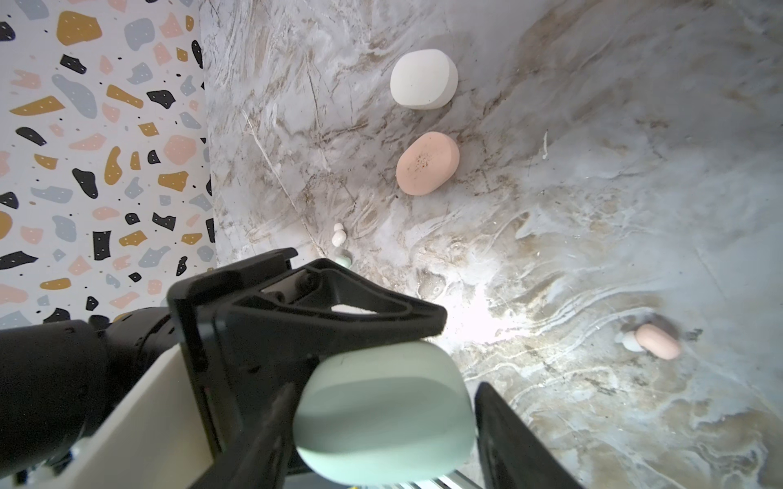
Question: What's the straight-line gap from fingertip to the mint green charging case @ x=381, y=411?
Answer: Something like 12 mm.

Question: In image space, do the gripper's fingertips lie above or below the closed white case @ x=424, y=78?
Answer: In the picture, the gripper's fingertips are below the closed white case @ x=424, y=78.

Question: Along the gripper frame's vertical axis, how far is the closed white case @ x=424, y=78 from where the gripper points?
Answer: Shift 99 mm up.

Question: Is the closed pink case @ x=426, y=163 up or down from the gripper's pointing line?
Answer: You'd move up.

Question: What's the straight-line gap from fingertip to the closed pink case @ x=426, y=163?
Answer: Something like 187 mm.

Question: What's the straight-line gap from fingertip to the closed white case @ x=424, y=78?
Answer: Something like 229 mm.

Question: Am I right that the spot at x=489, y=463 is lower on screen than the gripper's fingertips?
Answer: Yes.

